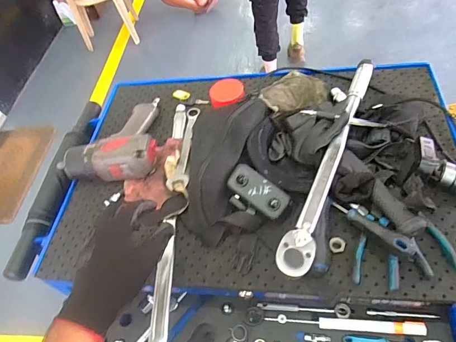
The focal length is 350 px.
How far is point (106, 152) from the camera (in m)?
0.621
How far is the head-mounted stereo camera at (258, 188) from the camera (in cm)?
52.2
